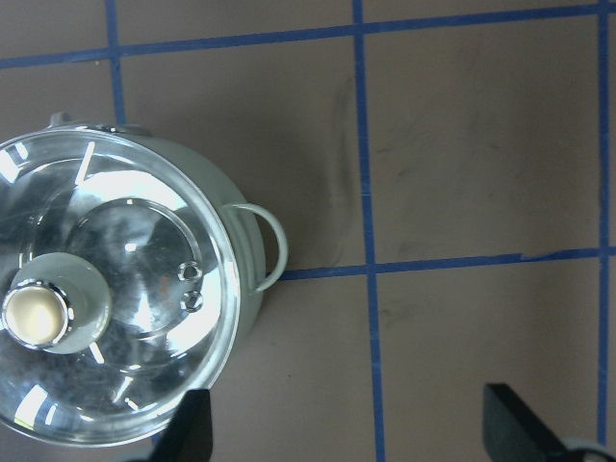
In camera coordinates, the lid at (145, 242) has a depth of 39.1 cm.
In the end effector frame, the vertical misalignment between the approach axis and the lid at (145, 242) is 2.7 cm up.
The sideways correction needed to align the end effector with the lid at (145, 242) is 15.7 cm left.
